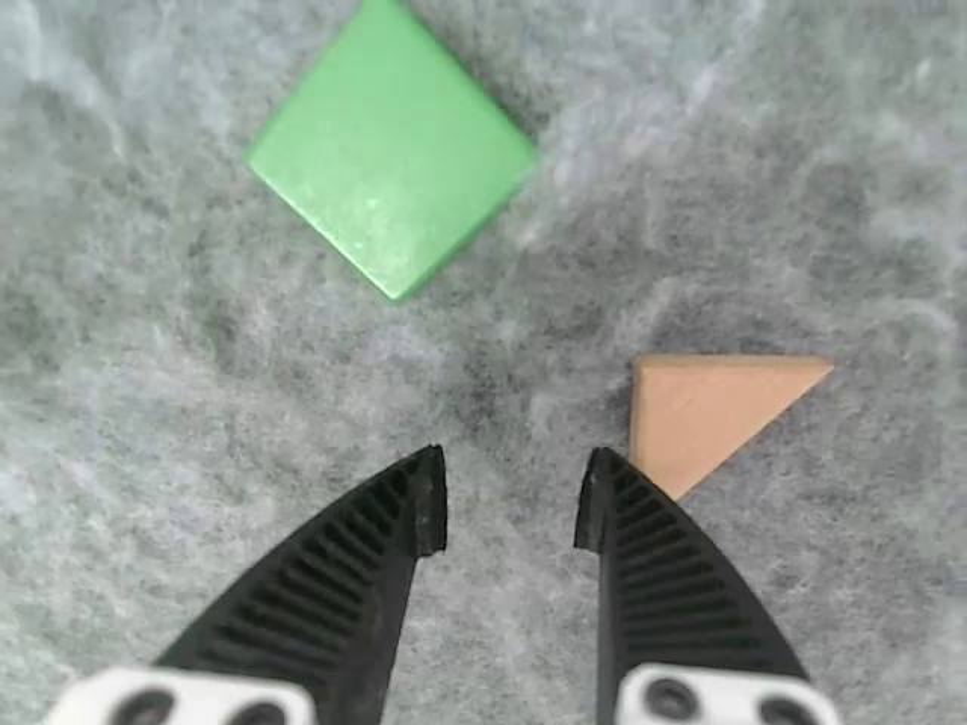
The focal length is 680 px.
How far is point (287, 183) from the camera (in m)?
0.112
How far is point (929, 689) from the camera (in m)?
0.153
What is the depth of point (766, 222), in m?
0.123
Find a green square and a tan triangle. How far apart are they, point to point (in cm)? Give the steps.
Green square: at (390, 151), depth ≈ 11.0 cm
Tan triangle: at (710, 410), depth ≈ 12.5 cm
Difference across the image ≈ 7.1 cm
Depth difference = 12.5 - 11.0 = 1.5 cm
Straight-line distance = sqrt(difference across the image^2 + depth difference^2) = sqrt(7.1^2 + 1.5^2) = 7.3 cm
